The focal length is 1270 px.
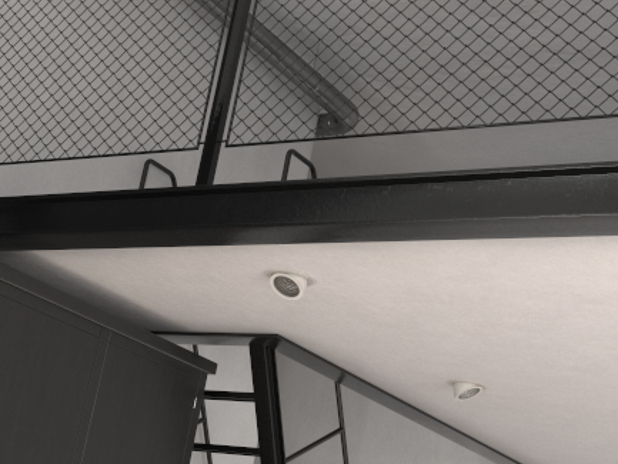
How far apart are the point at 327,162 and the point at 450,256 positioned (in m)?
4.96

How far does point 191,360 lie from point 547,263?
2.06 metres

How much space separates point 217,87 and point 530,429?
2.82 meters

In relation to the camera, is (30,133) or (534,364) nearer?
(534,364)

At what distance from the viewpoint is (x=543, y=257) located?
3.67m

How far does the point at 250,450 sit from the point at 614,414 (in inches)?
62.9

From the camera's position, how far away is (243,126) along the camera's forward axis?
266 inches

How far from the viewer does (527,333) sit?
4489 millimetres

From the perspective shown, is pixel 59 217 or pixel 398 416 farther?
pixel 398 416

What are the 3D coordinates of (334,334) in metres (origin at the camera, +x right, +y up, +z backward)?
(0.10, -0.41, -5.01)

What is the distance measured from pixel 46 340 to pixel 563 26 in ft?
10.4

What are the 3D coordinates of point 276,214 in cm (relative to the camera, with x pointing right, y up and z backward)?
(-10, 5, -386)

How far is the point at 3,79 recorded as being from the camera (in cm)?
534

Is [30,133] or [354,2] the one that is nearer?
[30,133]

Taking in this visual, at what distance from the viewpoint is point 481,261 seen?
12.5 ft

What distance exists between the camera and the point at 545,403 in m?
5.53

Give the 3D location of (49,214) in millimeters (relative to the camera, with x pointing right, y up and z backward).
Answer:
(-901, 59, -4400)

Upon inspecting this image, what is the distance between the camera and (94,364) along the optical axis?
488 centimetres

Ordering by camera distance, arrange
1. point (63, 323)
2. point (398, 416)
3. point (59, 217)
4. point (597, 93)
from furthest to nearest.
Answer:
point (398, 416)
point (597, 93)
point (63, 323)
point (59, 217)

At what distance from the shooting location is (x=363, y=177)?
145 inches

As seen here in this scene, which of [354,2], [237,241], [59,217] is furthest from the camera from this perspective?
[354,2]

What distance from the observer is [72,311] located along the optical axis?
4.79 metres

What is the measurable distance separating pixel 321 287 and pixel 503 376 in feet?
3.82
